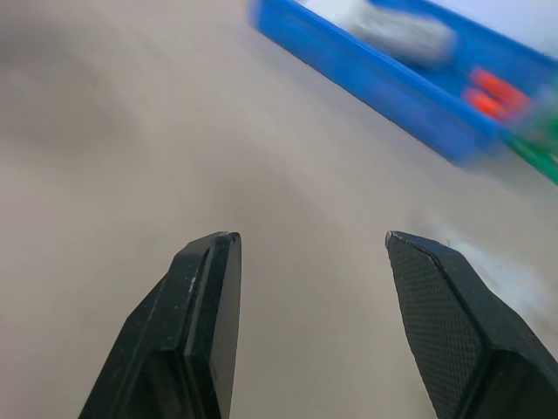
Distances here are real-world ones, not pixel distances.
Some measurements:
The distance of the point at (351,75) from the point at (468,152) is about 0.157 meters.
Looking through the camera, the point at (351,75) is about 0.404 meters away.
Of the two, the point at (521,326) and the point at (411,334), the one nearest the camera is the point at (521,326).
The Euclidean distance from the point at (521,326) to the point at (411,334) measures 0.028 meters.
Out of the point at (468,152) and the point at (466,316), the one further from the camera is the point at (468,152).
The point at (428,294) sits 0.075 meters from the camera.
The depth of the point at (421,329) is 0.078 meters.
